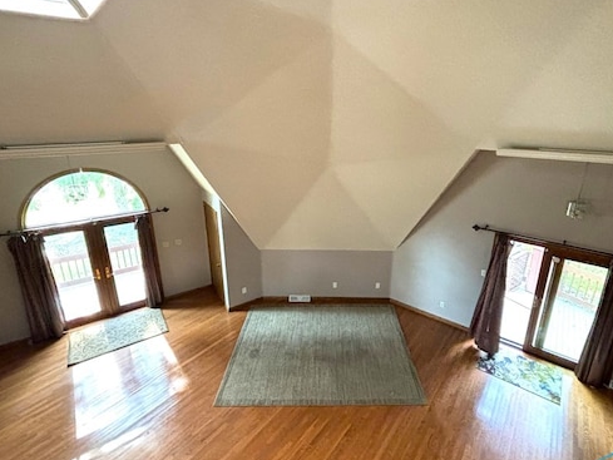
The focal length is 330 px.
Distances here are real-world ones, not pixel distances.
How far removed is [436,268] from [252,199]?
3.23 meters

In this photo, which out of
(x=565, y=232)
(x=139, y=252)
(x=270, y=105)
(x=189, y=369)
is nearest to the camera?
(x=270, y=105)

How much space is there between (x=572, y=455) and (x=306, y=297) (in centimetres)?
425

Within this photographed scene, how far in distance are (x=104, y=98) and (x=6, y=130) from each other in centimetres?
97

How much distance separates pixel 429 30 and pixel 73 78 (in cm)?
274

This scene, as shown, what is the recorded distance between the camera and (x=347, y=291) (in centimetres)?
639

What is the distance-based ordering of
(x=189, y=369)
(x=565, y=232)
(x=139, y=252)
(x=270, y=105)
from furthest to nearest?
(x=139, y=252), (x=189, y=369), (x=565, y=232), (x=270, y=105)

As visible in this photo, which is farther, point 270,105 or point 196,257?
point 196,257

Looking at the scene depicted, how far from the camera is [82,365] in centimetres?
504

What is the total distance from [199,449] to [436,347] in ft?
11.4

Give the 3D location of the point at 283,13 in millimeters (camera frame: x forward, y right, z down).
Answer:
(2154, -147, -1489)

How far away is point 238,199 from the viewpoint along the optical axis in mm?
4666

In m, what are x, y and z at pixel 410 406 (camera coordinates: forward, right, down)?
(4.15, 1.31, 2.18)

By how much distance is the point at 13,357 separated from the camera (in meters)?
5.19

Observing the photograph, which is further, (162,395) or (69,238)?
(69,238)

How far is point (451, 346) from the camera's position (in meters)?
5.10

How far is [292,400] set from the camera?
4.32m

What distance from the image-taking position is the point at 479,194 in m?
4.54

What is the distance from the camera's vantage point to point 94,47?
240 centimetres

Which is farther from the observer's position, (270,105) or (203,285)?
(203,285)

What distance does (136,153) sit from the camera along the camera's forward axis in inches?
213

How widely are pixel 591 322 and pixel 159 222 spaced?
6832mm

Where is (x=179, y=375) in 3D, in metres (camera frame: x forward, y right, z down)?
(4.78, -1.70, 1.96)
